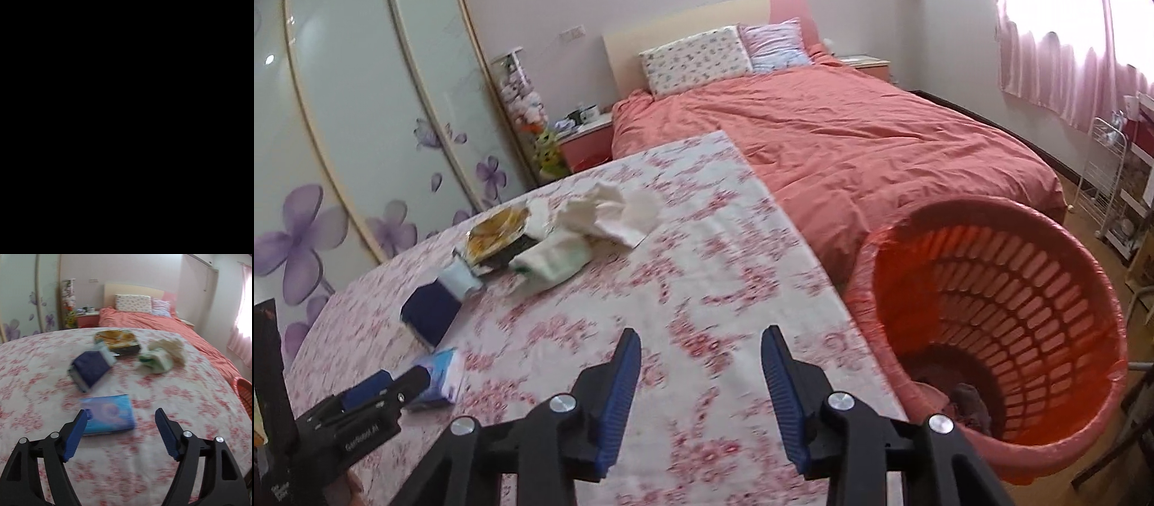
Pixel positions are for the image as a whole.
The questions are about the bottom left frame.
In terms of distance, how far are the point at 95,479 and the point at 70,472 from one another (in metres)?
0.03

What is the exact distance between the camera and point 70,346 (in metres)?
0.31

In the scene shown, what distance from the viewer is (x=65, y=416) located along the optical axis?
0.16 m

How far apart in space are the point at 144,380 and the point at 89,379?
10.6 centimetres

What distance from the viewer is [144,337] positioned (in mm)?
401

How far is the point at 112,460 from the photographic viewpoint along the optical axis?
12.1 centimetres

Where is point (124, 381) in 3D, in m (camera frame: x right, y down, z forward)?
(-0.003, 0.003, 0.226)

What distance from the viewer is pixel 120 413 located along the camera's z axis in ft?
0.49

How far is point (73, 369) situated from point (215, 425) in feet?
0.88

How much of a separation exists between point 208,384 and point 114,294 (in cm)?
227.6

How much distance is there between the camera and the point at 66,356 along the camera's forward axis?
0.893ft

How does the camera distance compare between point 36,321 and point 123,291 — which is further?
point 123,291

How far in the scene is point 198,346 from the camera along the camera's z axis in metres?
1.13

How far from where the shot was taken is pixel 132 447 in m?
0.14

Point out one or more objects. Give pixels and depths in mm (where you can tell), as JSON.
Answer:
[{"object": "pink flowered cloth", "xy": [16, 390]}, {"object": "dark blue packet", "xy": [91, 368], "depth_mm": 189}, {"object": "light blue tissue pack", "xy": [109, 415], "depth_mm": 148}]

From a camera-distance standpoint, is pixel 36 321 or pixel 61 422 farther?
pixel 36 321

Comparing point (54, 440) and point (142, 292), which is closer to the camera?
point (54, 440)

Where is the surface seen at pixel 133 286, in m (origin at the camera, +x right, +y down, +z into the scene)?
(0.150, -1.791, 1.769)
